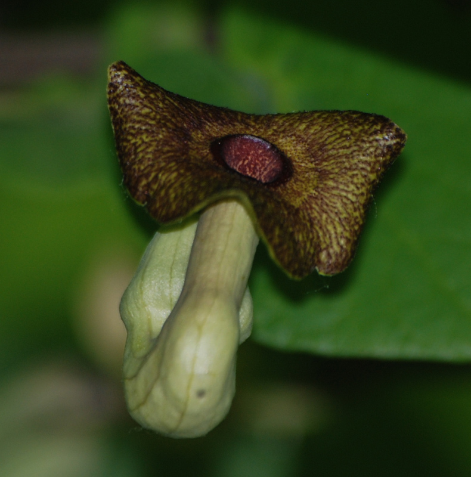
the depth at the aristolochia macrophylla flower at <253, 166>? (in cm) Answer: Somewhere near 9.1 cm.
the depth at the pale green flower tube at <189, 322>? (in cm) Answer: Somewhere near 8.2 cm.
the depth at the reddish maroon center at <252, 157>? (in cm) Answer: Somewhere near 9.2 cm.
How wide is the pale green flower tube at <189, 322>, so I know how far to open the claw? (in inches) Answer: I'd put it at 0.4 in.
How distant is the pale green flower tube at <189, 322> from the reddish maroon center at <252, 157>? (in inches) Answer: It's about 0.6 in.
